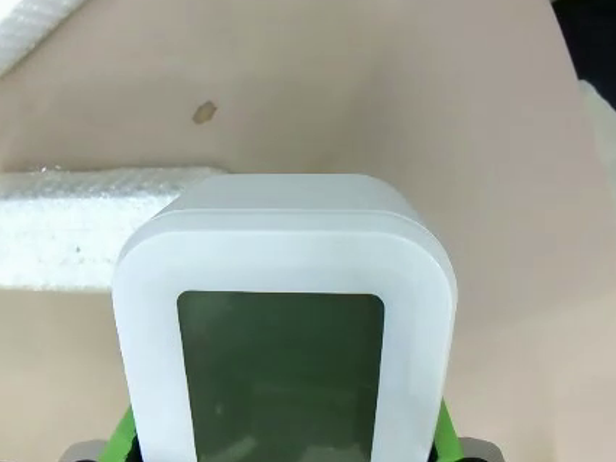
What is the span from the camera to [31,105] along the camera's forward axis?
0.29 m

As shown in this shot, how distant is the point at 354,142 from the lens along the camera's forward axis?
1.052 feet

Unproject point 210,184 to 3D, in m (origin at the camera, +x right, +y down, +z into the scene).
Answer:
(-0.022, -0.010, 0.116)

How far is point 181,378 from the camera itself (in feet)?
0.31

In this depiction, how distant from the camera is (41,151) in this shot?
303 millimetres

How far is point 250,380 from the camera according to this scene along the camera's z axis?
0.310 feet

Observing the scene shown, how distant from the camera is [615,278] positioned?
0.36 m

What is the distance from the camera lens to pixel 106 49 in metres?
0.29

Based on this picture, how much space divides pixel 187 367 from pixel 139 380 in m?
0.01

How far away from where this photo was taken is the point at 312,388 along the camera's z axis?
0.311 feet

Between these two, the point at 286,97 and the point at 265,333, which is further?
the point at 286,97

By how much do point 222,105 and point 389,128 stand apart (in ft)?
0.34

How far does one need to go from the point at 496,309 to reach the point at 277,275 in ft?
1.02

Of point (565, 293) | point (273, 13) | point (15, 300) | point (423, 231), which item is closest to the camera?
point (423, 231)

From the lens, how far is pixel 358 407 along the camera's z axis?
0.315ft

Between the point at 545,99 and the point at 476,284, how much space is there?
0.14 metres

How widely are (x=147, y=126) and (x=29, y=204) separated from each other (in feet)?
0.32

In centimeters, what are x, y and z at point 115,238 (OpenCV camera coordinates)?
(-9.4, 0.3, 24.4)

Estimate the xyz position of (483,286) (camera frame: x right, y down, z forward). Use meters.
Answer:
(0.124, 0.038, 0.354)

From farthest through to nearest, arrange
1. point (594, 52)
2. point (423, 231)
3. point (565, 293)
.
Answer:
1. point (594, 52)
2. point (565, 293)
3. point (423, 231)

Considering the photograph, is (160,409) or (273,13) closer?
(160,409)

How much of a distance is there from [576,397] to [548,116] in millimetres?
235

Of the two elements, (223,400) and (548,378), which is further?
(548,378)
